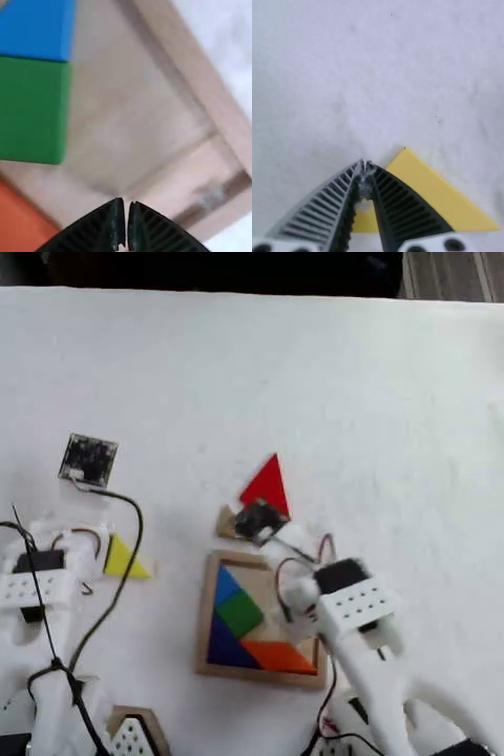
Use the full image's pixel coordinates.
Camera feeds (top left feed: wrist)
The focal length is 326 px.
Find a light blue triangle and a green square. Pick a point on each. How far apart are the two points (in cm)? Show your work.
Light blue triangle: pixel (31, 21), depth ≈ 10.3 cm
Green square: pixel (12, 108), depth ≈ 11.1 cm
Difference across the image ≈ 2.7 cm
Depth difference = 11.1 - 10.3 = 0.8 cm
Straight-line distance = √(difference across the image² + depth difference²) = √(2.7² + 0.8²) = 2.8 cm
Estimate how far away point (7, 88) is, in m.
0.11
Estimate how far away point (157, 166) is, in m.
0.12
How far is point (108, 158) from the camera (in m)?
0.12
